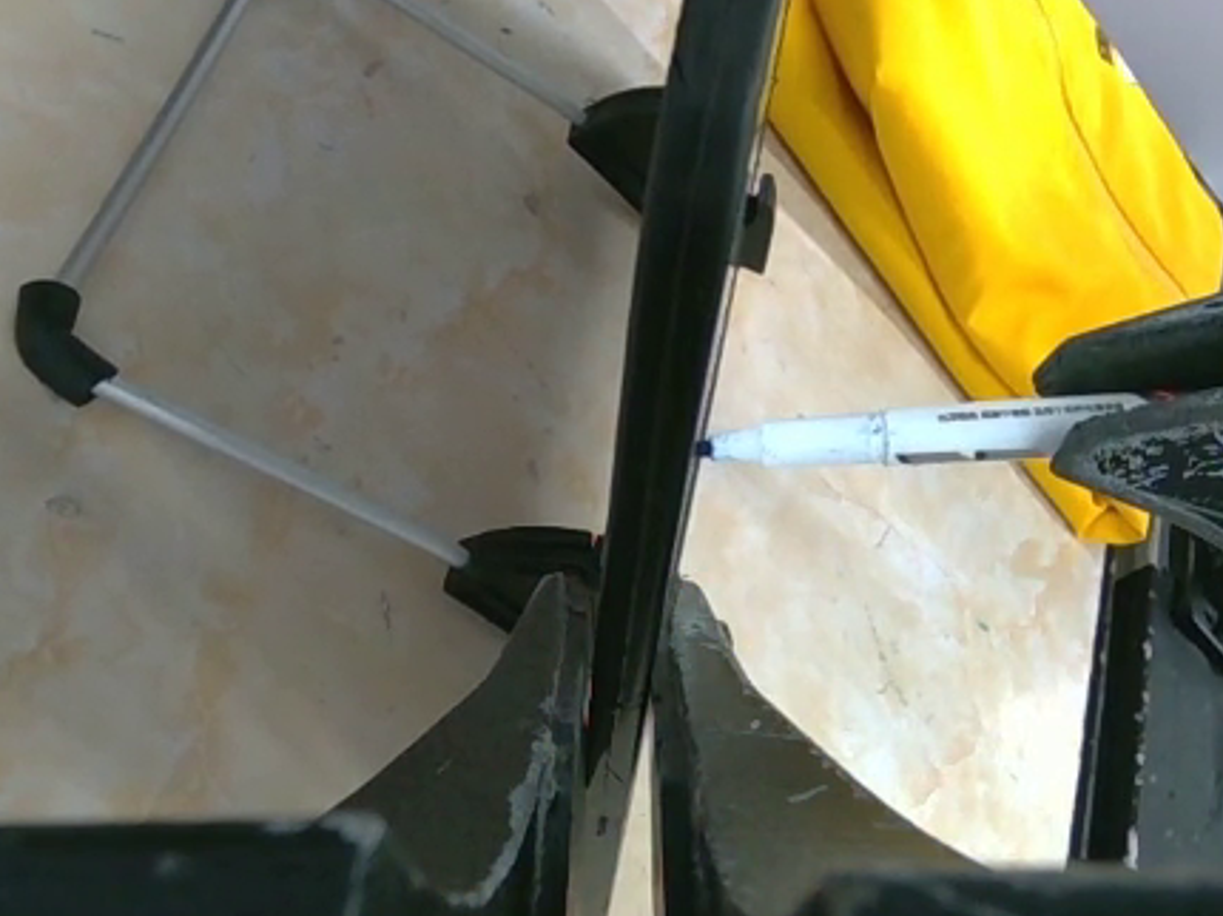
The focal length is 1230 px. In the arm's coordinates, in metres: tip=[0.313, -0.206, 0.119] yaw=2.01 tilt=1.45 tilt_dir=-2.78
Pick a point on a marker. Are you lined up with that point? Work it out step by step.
Marker: at (996, 430)
Going straight down, the gripper lands at: (267, 819)
Gap right in the picture ≈ 0.069 m
Gap up in the picture ≈ 0.047 m
Picture right, in the arm's axes = (cos(yaw), sin(yaw)) = (cos(2.01), sin(2.01)) = (-0.425, 0.905)
Picture up, in the arm's axes = (-sin(yaw), cos(yaw)) = (-0.905, -0.425)
Move = gap right × picture right + gap up × picture up = 0.069 × (-0.425, 0.905) + 0.047 × (-0.905, -0.425) = (-0.072, 0.042) m
Goal = tip + move = (0.313, -0.206) + (-0.072, 0.042) = (0.241, -0.164) m
Distance to move = √((-0.072)² + 0.042²) = 0.083 m
Lined up (within 0.02 m)? 0.083 ≥ 0.02, so no
